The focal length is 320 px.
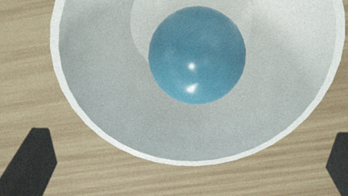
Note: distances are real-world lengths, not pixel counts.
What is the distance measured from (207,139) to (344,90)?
0.086 meters

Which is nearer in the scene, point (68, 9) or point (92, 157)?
point (68, 9)

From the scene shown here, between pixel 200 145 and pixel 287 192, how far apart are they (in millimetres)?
110

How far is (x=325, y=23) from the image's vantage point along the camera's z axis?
12.1 cm

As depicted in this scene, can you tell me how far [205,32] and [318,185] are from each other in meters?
0.165

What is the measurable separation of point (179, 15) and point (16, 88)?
0.360ft

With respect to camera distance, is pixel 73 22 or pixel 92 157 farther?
pixel 92 157

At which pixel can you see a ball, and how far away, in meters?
(197, 55), 0.120 meters

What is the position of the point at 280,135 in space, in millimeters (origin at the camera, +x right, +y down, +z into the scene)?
(48, 17, 144)

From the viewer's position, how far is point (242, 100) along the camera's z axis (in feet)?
0.537

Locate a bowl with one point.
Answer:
[169, 128]

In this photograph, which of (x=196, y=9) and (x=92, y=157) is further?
(x=92, y=157)

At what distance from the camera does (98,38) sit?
0.146 m

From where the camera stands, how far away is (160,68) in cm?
12.8

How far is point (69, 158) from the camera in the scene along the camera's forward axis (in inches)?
8.39

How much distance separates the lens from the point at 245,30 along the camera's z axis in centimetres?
15.8

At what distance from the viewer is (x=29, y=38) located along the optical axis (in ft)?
0.538

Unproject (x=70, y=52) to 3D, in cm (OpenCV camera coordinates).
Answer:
(-4.2, -1.8, 13.0)

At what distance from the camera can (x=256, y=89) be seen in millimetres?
161
